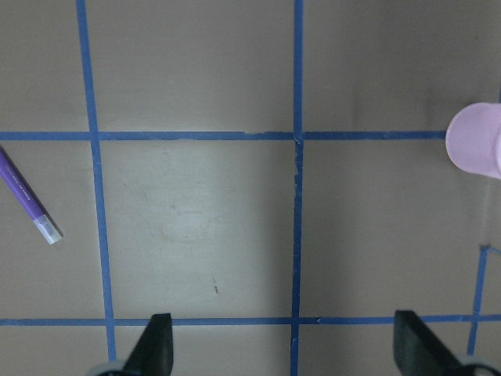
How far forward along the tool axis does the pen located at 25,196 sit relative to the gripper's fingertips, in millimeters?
Approx. 265 millimeters.
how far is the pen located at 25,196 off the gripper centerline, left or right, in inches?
10.9 inches left.
